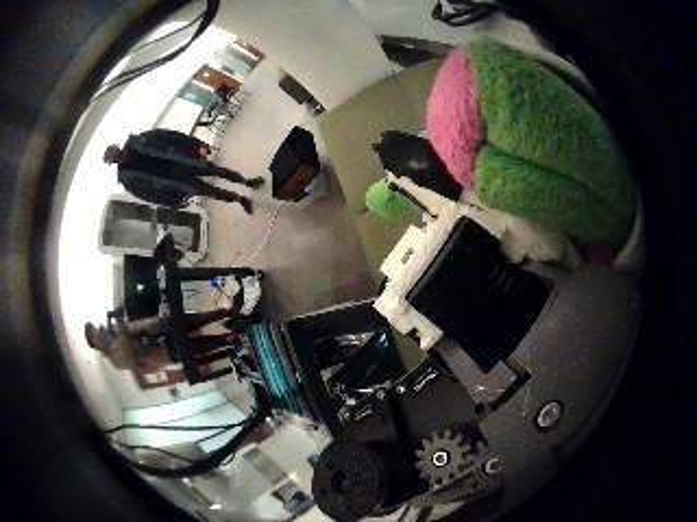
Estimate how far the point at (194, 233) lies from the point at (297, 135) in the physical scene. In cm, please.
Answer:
294.6
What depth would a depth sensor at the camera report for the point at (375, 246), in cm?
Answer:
51.2
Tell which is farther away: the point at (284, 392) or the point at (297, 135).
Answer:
point at (297, 135)
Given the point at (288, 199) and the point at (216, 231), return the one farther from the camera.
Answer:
point at (216, 231)
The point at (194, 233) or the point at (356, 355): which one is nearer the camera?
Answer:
point at (356, 355)
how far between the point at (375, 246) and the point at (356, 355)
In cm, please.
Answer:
32.9
